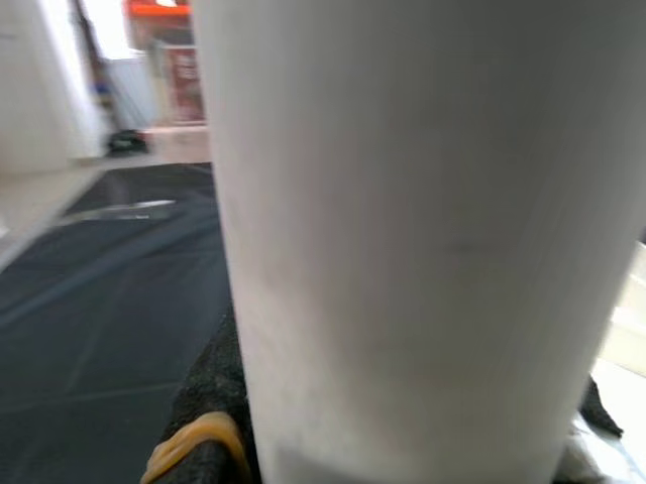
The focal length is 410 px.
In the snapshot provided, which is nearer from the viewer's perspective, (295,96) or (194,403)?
(295,96)

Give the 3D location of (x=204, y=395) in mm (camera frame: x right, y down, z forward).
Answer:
(-19, 26, 66)

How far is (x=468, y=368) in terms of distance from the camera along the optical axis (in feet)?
0.169

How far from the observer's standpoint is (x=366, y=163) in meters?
0.043

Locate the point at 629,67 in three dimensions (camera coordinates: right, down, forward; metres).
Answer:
(0.029, -0.016, 0.039)

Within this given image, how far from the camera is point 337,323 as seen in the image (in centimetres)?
5.2

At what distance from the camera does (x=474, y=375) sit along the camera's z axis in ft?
0.170

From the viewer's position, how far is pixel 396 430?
5.6cm

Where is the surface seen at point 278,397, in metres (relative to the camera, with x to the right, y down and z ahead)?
(-0.007, 0.024, 0.062)

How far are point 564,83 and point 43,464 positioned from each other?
1.128ft

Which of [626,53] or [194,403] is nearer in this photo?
[626,53]

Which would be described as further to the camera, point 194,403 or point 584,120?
point 194,403

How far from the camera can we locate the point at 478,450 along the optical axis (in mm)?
58

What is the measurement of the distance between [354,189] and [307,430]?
3.8cm

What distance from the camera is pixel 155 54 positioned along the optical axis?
3.278ft

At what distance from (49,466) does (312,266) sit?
12.19 inches

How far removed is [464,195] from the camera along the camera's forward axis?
0.043 metres

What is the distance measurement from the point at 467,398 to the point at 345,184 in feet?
0.108

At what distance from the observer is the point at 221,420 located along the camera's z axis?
0.064 meters

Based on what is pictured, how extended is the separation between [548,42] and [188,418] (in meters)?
0.068
